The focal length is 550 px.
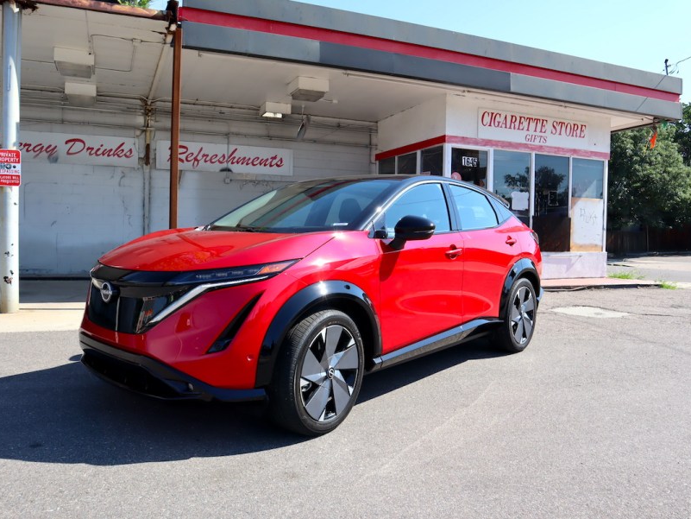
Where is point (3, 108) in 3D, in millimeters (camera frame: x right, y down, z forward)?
(-4493, -1980, 7056)

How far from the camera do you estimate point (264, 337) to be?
3.06 metres

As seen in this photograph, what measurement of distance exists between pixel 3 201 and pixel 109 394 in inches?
178

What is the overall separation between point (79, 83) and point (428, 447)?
10.3 m

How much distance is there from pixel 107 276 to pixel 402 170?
1001 centimetres

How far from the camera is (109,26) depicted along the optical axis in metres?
7.94

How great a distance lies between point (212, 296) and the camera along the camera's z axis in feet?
9.81

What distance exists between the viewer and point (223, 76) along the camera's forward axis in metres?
10.1

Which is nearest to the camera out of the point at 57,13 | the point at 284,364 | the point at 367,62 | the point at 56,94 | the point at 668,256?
the point at 284,364

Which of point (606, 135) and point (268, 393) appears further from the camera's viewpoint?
point (606, 135)

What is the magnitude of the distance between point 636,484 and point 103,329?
312 centimetres

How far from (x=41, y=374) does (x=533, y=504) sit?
3.86m

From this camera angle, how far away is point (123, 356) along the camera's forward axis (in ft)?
10.1

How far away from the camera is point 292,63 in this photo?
28.7 ft

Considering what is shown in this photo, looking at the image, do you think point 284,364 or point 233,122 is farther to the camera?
point 233,122

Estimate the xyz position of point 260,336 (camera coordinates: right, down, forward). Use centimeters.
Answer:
(-48, 43, 305)

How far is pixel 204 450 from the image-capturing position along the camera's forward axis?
3.14 m

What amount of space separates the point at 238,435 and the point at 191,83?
898 cm

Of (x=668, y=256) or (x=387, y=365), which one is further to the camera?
(x=668, y=256)

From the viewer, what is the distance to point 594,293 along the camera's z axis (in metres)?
10.9

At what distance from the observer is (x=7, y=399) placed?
3.84 meters

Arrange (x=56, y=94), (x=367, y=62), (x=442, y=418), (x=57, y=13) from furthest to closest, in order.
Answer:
(x=56, y=94), (x=367, y=62), (x=57, y=13), (x=442, y=418)

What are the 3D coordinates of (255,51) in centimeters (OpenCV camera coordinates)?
(-136, -316, 828)
